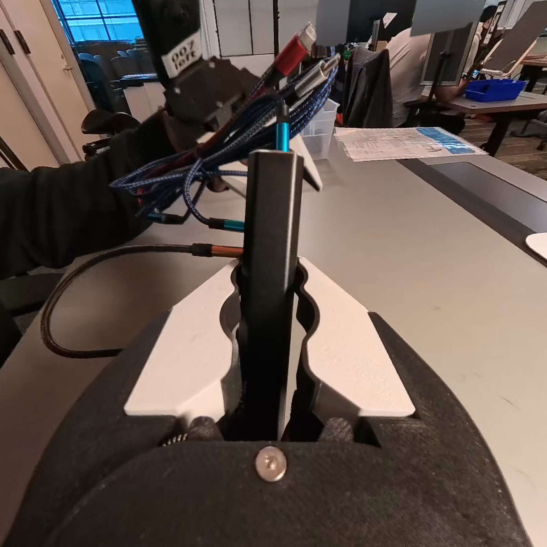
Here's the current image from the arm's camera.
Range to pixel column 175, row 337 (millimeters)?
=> Roughly 82 mm.
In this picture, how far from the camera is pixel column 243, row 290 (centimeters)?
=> Roughly 11.9 cm.
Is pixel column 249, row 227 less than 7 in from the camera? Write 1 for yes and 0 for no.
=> 1
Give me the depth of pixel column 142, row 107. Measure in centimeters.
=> Roughly 338.3 cm.
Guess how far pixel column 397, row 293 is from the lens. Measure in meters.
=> Roughly 0.282 m.
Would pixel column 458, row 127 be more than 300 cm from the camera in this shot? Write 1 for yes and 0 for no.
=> 0
